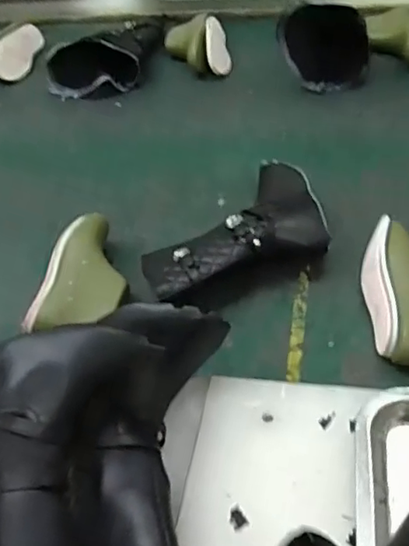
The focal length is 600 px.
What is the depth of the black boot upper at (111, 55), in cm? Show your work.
Endpoints: (46, 59), (158, 45)
Real size: about 19.9 cm
Size in the image = sqrt((158 - 46)^2 + (59 - 45)^2) = 113 px
Distance = focal length * real size / size in the image = 600 * 19.9 / 113 = 105.7 cm
